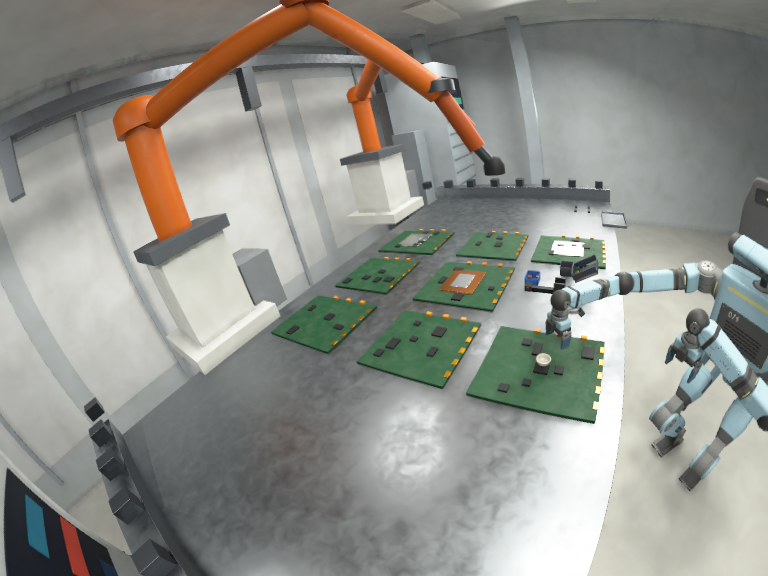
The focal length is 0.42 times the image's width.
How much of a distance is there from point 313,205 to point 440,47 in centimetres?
351.3

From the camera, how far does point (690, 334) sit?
60.2cm

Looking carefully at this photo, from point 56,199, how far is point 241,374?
6.857ft

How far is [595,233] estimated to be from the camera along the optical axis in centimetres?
210.5

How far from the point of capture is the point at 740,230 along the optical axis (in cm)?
71.8

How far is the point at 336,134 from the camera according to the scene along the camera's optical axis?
389.7cm

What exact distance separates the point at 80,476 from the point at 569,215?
16.592 ft

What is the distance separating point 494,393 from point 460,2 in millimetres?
3840

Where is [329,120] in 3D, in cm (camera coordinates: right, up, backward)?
(-70.2, 215.8, -375.9)

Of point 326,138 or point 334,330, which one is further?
point 326,138

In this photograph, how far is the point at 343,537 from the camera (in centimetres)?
75.5

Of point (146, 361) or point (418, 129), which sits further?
point (418, 129)

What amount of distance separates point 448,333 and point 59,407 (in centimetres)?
308.1

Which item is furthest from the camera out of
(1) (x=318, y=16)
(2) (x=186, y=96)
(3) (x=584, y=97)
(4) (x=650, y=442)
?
(3) (x=584, y=97)

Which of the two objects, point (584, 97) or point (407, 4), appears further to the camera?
point (584, 97)

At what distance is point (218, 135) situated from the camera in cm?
262.2

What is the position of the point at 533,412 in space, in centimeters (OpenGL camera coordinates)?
(52.9, -44.0, -100.6)

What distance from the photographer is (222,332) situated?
1807 millimetres

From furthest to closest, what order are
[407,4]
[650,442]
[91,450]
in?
[407,4], [91,450], [650,442]

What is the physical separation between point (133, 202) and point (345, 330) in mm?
2142

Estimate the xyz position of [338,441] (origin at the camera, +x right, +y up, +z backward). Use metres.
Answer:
(-0.168, -0.566, -1.097)

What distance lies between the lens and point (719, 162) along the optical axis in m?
2.634

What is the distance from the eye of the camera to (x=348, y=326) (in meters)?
1.741
